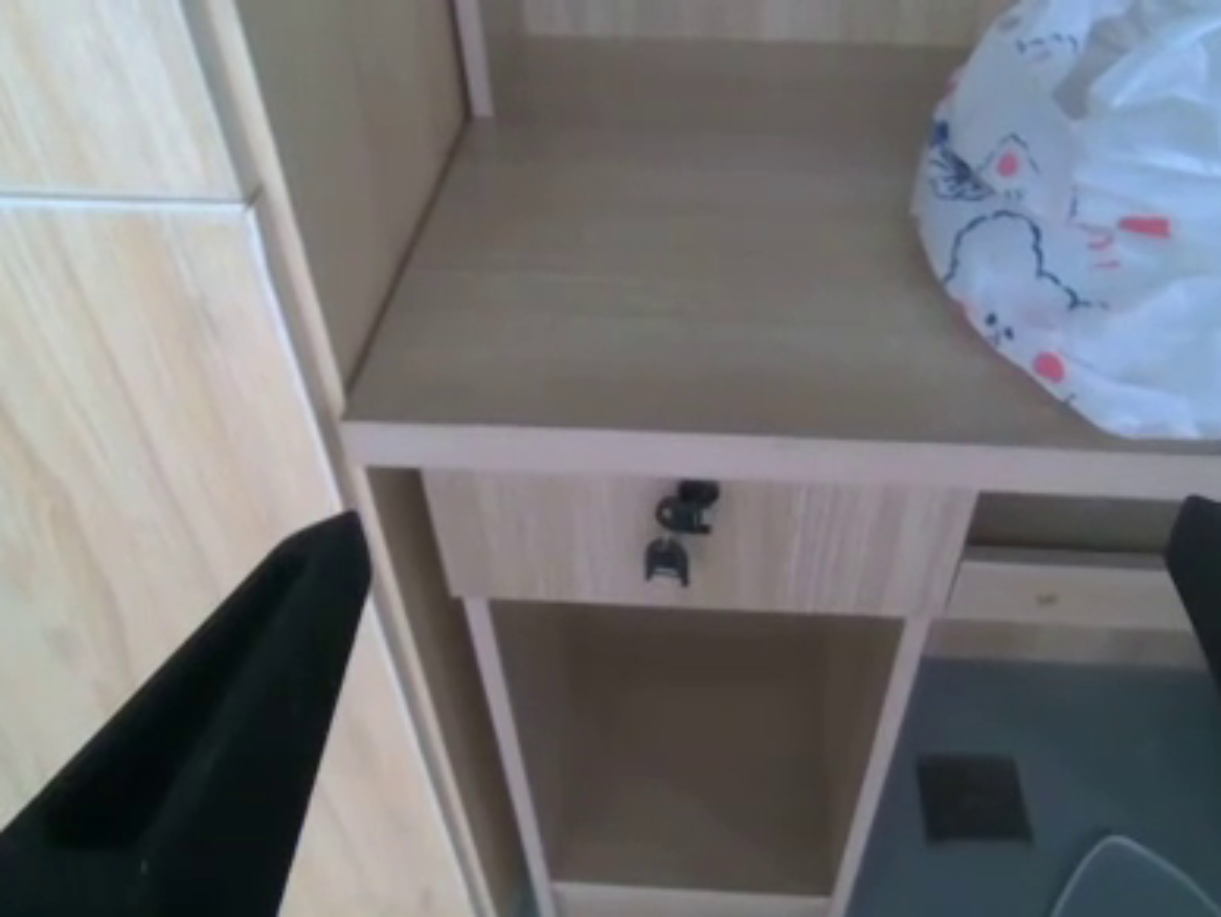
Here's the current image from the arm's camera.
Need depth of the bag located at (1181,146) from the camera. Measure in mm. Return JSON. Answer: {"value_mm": 401}
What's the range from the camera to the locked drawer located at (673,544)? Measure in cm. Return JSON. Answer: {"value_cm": 52.9}
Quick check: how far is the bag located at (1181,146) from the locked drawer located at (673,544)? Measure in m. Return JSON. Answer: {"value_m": 0.279}
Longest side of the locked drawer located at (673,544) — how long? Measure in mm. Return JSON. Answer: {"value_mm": 273}
